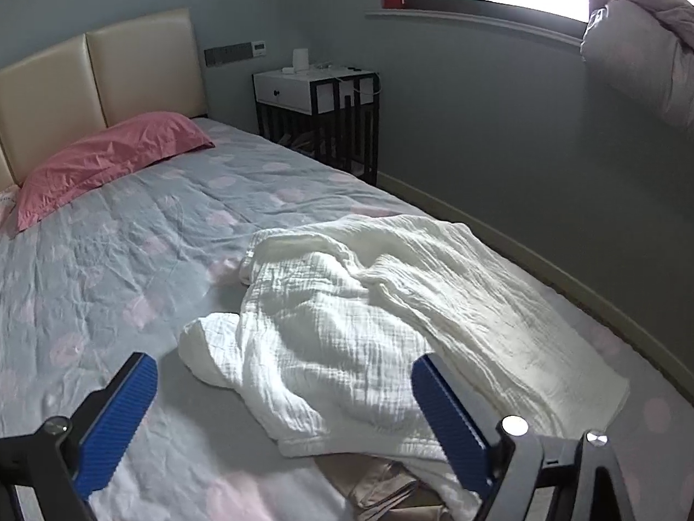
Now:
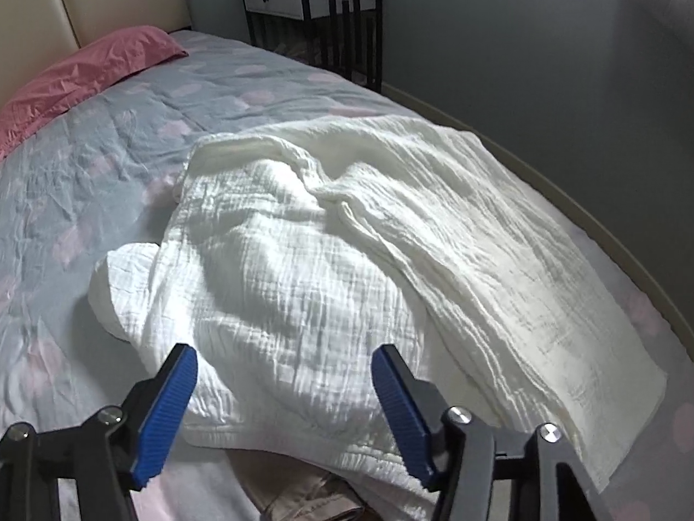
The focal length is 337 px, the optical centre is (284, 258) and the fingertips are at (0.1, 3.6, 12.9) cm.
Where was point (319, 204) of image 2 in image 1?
[362, 285]
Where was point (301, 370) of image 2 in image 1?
[370, 391]
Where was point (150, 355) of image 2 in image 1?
[254, 392]
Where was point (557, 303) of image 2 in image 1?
[531, 340]
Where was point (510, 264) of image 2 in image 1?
[495, 317]
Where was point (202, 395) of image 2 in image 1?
[298, 417]
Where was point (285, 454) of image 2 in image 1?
[361, 452]
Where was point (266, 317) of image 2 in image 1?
[341, 361]
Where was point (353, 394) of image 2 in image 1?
[405, 402]
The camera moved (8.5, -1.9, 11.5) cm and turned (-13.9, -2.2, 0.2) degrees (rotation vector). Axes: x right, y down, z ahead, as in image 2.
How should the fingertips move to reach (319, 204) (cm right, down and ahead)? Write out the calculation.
In image 1: (362, 285)
Lens distortion: small
Without the rotation = (362, 285) rotated by (13.9, 2.2, -0.2) degrees = (377, 202)
Shift in x = 377 − 319 = 58 px
Pixels from centre = 377 − 284 = 93 px
Depth = (focal length × move right − pixels from centre × move ahead) ÷ shift = (337 × 8.5 − 93 × 11.5) ÷ 58 = (2864.5 − 1069.5) ÷ 58 = 1795 ÷ 58 = 30.9 cm
Right of the camera ≈ 3.3 cm
Down from the camera ≈ -5.1 cm
Offset = (right, down, depth) − fingertips = (3.3, -5.1, 30.9) − (0.1, 3.6, 12.9) = (3.2, -8.7, 18.0) cm
Would closing now pinch that exact spot? no
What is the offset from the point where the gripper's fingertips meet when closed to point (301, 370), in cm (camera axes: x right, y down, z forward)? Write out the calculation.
In image 1: (370, 391)
Lens distortion: too large to triangulate
Depth by eye ≈ 21.0 cm
Right of the camera ≈ 1.1 cm
Down from the camera ≈ 7.2 cm
Offset = (right, down, depth) − fingertips = (1.1, 7.2, 21.0) − (0.1, 3.6, 12.9) = (1.0, 3.6, 8.1) cm
Would closing now pinch that exact spot? no
